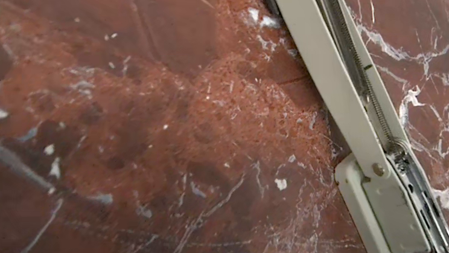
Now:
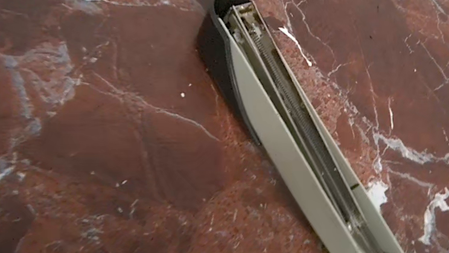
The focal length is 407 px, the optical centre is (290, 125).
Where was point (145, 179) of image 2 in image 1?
[137, 35]
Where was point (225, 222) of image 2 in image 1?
[222, 92]
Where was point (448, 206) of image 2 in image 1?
[419, 102]
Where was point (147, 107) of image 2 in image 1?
out of view
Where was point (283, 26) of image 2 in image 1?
out of view
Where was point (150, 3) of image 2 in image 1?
out of view
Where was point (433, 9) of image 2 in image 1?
out of view
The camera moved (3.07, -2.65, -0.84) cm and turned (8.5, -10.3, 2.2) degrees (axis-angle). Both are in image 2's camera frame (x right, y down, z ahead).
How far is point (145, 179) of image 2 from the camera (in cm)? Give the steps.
In image 1: (137, 35)
Lens distortion: small, but non-square pixels can throw off triangulation
Depth by eye ≈ 16.7 cm
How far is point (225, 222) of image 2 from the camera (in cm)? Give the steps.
In image 1: (222, 92)
Lens distortion: small, but non-square pixels can throw off triangulation
Depth by eye ≈ 17.7 cm
